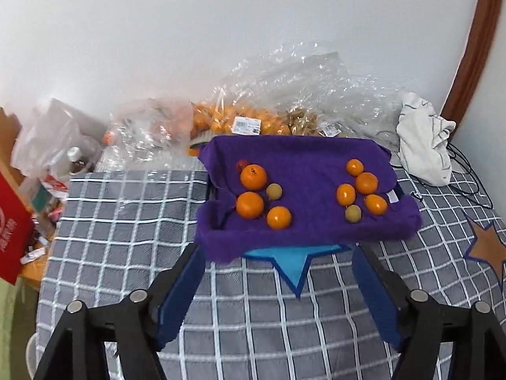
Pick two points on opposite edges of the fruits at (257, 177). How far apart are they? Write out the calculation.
Actual span ~ 4.3 cm
Edge pixels: (240, 177), (267, 177)
Apparent span = 267 - 240 = 27 px
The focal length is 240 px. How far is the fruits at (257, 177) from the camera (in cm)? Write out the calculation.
Distance = focal length * actual span / apparent span = 240 * 4.3 / 27 = 38.2 cm
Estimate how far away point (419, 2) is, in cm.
39.5
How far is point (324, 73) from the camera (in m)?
0.51
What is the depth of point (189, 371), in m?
0.20
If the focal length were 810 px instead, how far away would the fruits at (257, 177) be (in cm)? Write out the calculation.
Distance = focal length * actual span / apparent span = 810 * 4.3 / 27 = 129.0 cm
